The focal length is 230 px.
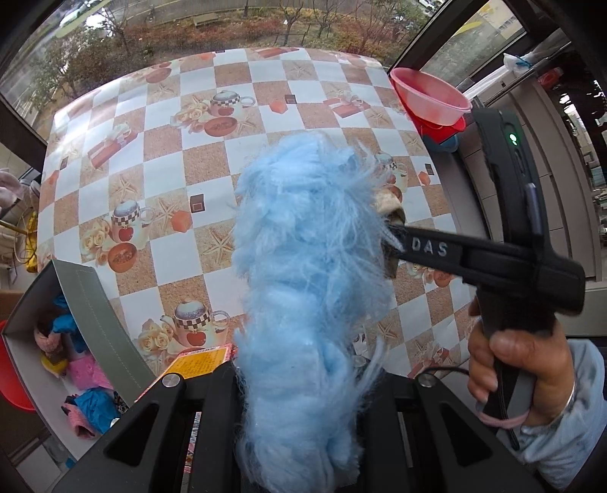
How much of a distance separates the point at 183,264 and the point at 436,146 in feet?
4.610

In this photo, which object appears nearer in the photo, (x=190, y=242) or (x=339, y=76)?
(x=190, y=242)

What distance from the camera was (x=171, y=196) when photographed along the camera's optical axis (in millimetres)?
282

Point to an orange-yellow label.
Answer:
(197, 360)

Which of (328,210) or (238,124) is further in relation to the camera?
(238,124)

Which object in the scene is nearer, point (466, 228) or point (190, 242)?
point (190, 242)

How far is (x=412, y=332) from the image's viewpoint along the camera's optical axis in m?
0.340

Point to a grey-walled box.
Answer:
[95,315]

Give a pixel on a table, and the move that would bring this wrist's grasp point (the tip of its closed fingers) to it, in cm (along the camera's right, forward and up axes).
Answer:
[159,114], offset (-23.1, 15.4, 27.7)

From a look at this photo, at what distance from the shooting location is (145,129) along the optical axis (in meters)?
0.277

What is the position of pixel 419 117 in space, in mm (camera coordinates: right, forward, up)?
(508, 747, 590)

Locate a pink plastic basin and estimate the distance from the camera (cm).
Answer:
[433, 99], 60.7 cm

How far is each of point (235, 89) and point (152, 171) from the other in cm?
20.2

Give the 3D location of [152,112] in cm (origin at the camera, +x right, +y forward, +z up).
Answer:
(-24.7, 28.1, 24.8)

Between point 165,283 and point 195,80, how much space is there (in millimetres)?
358

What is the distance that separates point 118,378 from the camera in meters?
0.168

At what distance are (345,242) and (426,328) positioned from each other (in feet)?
1.228

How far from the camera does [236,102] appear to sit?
0.319 metres

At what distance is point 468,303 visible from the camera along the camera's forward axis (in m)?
0.378

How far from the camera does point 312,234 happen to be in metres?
0.062

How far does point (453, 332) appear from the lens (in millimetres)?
358
